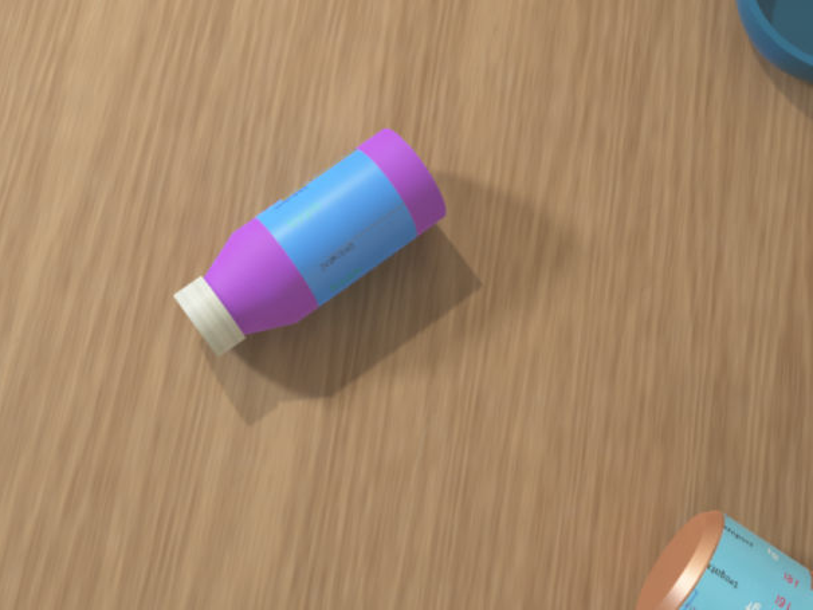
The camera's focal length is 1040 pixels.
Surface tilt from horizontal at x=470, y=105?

~0 deg

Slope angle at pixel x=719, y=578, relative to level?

~3 deg

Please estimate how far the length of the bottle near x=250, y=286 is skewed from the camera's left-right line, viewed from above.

~37 deg

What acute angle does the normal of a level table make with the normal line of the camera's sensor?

~14 deg

